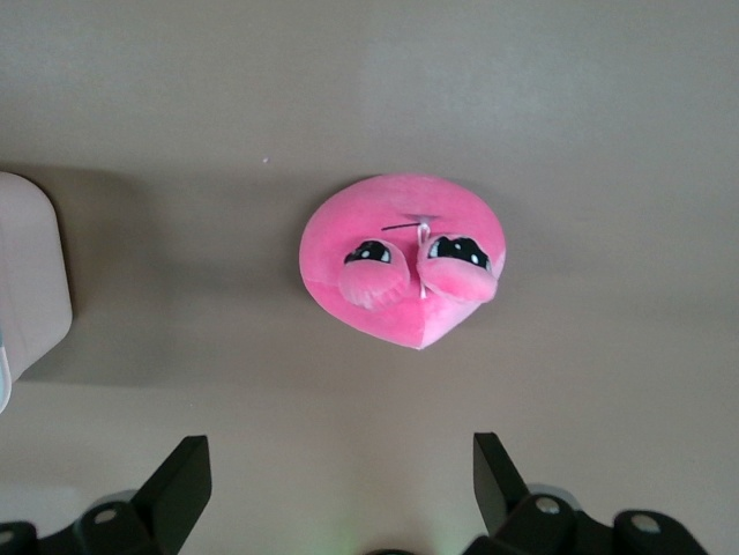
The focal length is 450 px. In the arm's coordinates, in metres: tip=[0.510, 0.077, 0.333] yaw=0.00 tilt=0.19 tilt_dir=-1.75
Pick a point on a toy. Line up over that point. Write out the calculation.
Toy: at (404, 249)
Where the gripper would land: (360, 304)
Gap right in the picture ≈ 0.032 m
Gap up in the picture ≈ 0.026 m
Picture right, in the arm's axes = (cos(yaw), sin(yaw)) = (cos(0.00), sin(0.00)) = (1.000, 0.000)
Picture up, in the arm's axes = (-sin(yaw), cos(yaw)) = (0.000, 1.000)
Move = gap right · picture right + gap up · picture up = 0.032 · (1.000, 0.000) + 0.026 · (0.000, 1.000) = (0.032, 0.026) m
Goal = tip + move = (0.510, 0.077) + (0.032, 0.026) = (0.542, 0.103) m
Length of the move = √(0.032² + 0.026²) = 0.041 m
Lined up already (within 0.02 m)? 0.041 ≥ 0.02, so no
